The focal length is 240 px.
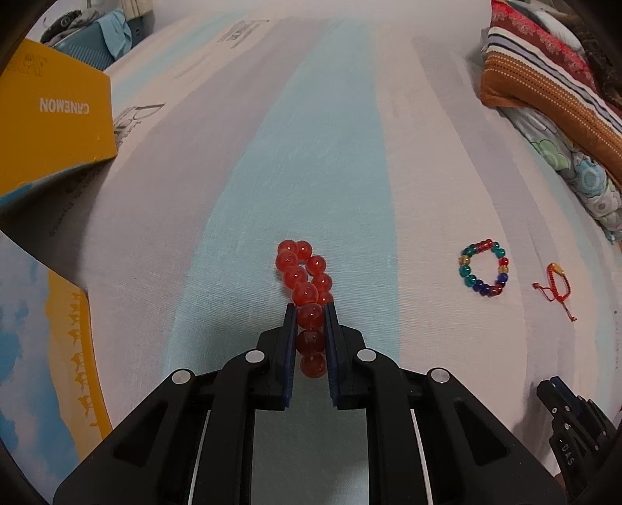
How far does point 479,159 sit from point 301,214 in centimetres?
29.9

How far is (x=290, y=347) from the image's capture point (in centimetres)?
8.6

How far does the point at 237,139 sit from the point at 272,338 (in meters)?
0.213

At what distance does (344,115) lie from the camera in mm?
264

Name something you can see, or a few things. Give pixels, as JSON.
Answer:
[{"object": "pillow", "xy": [552, 86]}, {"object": "red bead bracelet", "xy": [301, 272]}, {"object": "yellow box", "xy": [51, 117]}, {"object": "multicolour bracelet", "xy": [484, 268]}]

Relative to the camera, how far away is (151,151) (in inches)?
8.27

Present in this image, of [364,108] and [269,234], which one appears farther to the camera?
[364,108]

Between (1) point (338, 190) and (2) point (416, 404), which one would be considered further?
(1) point (338, 190)

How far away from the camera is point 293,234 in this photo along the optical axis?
175 millimetres

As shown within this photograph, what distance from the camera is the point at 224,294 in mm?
149

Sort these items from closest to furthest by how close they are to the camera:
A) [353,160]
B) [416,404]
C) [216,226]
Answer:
[416,404] → [216,226] → [353,160]

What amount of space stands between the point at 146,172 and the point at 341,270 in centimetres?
21.5

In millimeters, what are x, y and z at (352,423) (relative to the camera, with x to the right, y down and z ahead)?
(26, 102, 118)

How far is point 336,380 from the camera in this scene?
70 mm

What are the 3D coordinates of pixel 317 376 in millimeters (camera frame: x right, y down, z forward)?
(4, 60, 108)

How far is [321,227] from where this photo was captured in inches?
7.09

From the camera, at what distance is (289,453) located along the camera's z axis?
0.349 feet

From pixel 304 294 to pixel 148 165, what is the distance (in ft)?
0.718
